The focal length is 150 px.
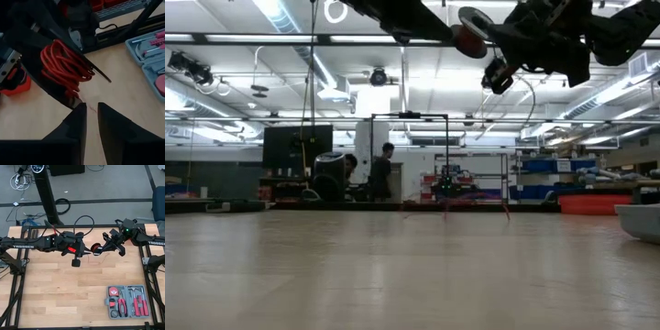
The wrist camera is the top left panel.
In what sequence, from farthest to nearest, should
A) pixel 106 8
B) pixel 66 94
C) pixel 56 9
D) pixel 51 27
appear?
pixel 106 8 → pixel 56 9 → pixel 51 27 → pixel 66 94

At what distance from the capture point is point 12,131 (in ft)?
1.37

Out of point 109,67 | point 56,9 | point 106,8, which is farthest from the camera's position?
point 106,8

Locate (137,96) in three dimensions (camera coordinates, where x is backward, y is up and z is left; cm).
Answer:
(-39.1, -3.7, -14.3)

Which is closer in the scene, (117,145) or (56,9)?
(117,145)

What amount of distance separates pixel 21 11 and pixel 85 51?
396mm

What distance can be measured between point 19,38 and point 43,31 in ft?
0.09

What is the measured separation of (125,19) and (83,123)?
628 mm

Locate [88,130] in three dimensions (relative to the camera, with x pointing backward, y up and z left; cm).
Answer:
(-36.5, -11.9, -1.4)

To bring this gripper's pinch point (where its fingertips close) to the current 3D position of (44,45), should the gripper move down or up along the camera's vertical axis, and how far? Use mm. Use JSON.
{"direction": "up", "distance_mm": 58}

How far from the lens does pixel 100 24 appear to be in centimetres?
63.5

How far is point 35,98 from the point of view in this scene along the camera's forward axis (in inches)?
18.78

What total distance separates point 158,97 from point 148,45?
19.3 centimetres

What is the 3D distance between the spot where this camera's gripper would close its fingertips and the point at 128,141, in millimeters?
53

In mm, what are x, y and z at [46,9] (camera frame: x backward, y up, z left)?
(-154, 76, 38)

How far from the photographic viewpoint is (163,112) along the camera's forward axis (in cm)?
34.8

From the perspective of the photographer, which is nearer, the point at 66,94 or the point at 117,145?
the point at 117,145

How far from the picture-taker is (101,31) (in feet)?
1.93

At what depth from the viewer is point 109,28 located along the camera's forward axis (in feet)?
1.93

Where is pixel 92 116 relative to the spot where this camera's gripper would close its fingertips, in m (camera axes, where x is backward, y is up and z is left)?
(-0.278, -0.068, -0.018)

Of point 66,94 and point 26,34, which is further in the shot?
point 26,34

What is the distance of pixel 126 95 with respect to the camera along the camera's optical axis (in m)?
0.40

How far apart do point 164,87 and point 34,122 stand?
1.166ft

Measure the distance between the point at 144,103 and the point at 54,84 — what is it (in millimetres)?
315

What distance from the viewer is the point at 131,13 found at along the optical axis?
634mm

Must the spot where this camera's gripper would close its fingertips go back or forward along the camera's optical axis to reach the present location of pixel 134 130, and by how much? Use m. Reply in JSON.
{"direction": "back", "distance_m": 0.044}

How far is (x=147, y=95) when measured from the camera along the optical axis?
0.38 metres
